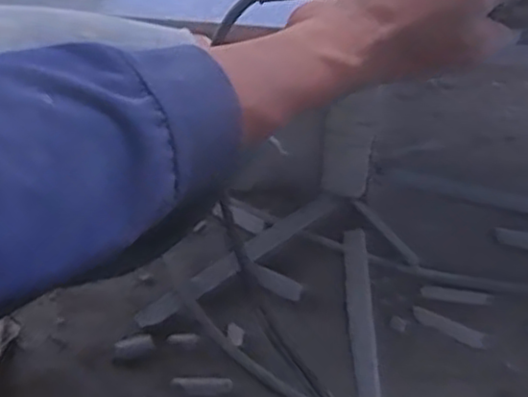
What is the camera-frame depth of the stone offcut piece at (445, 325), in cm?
59.8
